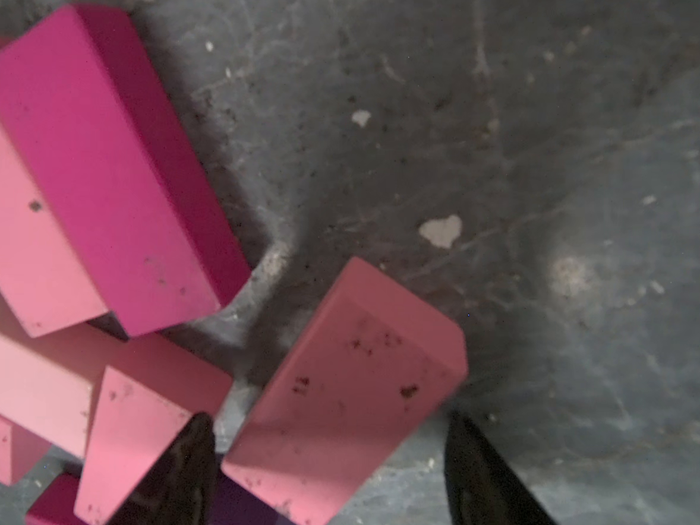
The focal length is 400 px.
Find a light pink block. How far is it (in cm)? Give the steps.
Position in the image: (374, 367)
Edges: (284, 360), (401, 441)
Span in the image = √((401 − 284)² + (441 − 360)²) = 142 px
Actual span ≈ 3.0 cm
Depth = focal length × actual span ÷ span in the image = 400 × 3.0 ÷ 142 = 8.5 cm
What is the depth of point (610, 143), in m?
0.07
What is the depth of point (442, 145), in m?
0.08
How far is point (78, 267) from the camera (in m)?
0.09
